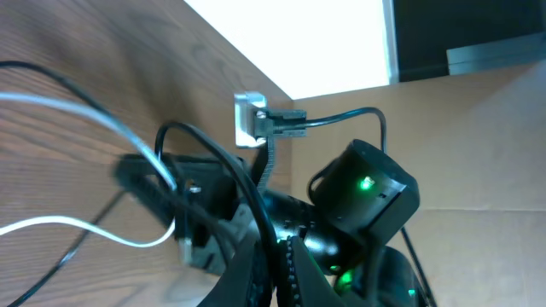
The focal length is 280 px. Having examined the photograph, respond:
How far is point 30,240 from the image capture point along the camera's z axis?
0.307 meters

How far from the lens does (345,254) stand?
235mm

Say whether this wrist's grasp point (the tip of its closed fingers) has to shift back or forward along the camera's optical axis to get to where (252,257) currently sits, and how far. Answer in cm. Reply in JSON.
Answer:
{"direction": "back", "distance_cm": 1.9}

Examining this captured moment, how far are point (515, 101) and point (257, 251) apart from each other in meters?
0.980

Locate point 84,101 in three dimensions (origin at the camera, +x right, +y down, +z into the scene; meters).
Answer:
(-0.256, -0.071, 0.369)

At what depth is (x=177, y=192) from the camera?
8.02 inches

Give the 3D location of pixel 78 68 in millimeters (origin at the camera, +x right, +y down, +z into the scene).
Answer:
(-261, -113, 363)

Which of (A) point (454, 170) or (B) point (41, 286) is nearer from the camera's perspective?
(B) point (41, 286)

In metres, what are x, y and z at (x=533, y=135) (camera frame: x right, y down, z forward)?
(0.698, -0.050, 0.740)

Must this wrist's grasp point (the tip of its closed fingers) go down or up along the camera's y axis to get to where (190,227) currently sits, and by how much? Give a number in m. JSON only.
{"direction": "down", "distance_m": 0.020}

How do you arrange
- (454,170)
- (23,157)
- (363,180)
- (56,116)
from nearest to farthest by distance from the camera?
1. (363,180)
2. (23,157)
3. (56,116)
4. (454,170)

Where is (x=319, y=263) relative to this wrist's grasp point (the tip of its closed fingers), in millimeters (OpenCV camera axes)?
(38, 57, 134)

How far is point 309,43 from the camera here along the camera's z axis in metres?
0.709

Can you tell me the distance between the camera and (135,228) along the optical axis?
428 millimetres

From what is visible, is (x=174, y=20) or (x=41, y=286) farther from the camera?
(x=174, y=20)

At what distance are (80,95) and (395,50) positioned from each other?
0.773 meters

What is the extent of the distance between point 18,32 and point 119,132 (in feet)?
0.500

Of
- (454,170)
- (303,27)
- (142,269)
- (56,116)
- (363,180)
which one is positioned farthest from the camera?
(454,170)

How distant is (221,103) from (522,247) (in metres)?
0.862

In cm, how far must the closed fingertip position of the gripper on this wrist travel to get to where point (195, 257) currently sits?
11.6

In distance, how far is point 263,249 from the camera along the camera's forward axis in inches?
3.41

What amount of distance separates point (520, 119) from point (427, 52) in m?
0.318

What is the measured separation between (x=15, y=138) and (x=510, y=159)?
1.039 metres

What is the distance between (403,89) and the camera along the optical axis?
90.7cm

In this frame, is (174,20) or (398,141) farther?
(398,141)

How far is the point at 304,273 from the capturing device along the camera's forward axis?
0.220 ft

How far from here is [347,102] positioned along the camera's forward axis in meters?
0.983
